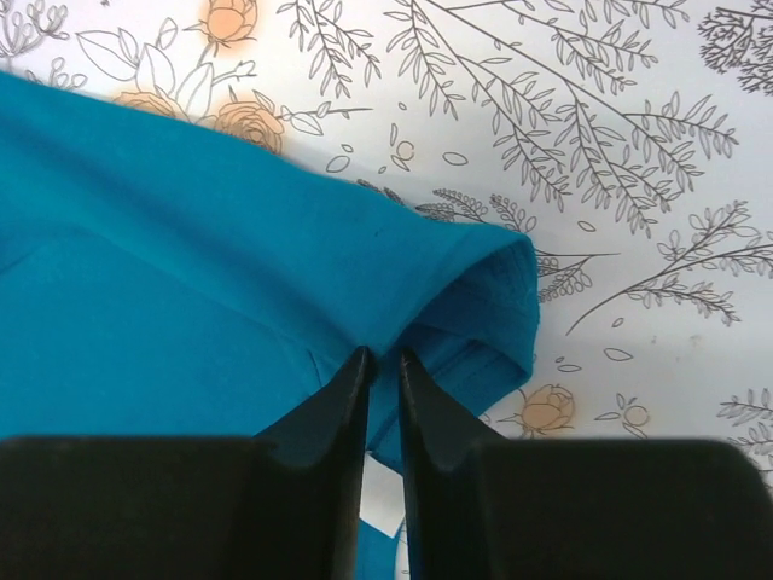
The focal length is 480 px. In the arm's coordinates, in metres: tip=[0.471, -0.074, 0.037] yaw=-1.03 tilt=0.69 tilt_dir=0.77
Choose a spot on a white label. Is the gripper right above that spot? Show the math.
White label: at (384, 508)
Where the gripper would land: (388, 347)
Offset right in the picture ≈ -0.004 m
Offset up in the picture ≈ -0.073 m
Picture right, in the arm's axes = (cos(yaw), sin(yaw)) = (cos(-1.03), sin(-1.03)) = (0.515, -0.857)
Picture up, in the arm's axes = (-sin(yaw), cos(yaw)) = (0.857, 0.515)
Move = offset right × picture right + offset up × picture up = -0.004 × (0.515, -0.857) + (-0.073) × (0.857, 0.515) = (-0.065, -0.034) m
Target = tip + move = (0.471, -0.074) + (-0.065, -0.034) = (0.406, -0.108) m
Distance to move = √((-0.065)² + (-0.034)²) = 0.073 m
Lined up (within 0.02 m)? 0.073 ≥ 0.02, so no
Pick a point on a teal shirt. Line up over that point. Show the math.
Teal shirt: at (181, 278)
Where the gripper would land: (388, 347)
Offset right in the picture ≈ -0.081 m
Offset up in the picture ≈ 0.019 m
Picture right, in the arm's axes = (cos(yaw), sin(yaw)) = (cos(-1.03), sin(-1.03)) = (0.515, -0.857)
Picture up, in the arm's axes = (-sin(yaw), cos(yaw)) = (0.857, 0.515)
Move = offset right × picture right + offset up × picture up = -0.081 × (0.515, -0.857) + 0.019 × (0.857, 0.515) = (-0.025, 0.079) m
Target = tip + move = (0.471, -0.074) + (-0.025, 0.079) = (0.446, 0.005) m
Distance to move = √((-0.025)² + 0.079²) = 0.083 m
Lined up before moving (within 0.02 m)? 0.083 ≥ 0.02, so no
